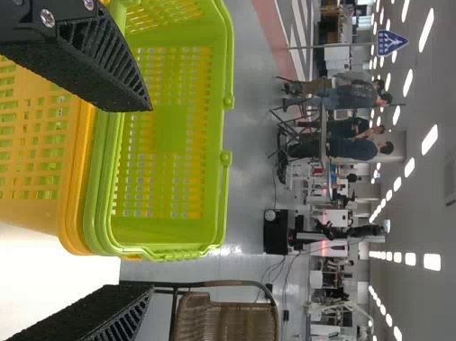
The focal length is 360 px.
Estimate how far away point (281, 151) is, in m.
5.501
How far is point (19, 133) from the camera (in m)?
0.305
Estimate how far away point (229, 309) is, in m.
1.849
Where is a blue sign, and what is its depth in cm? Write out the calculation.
Position in the image: (391, 42)
Endpoints: (377, 42), (407, 42)
Apparent size = 407 - 377 = 30 px
Actual size: about 50.0 cm
Distance from the camera = focal length * actual size / apparent size = 360 * 50.0 / 30 = 600.0 cm
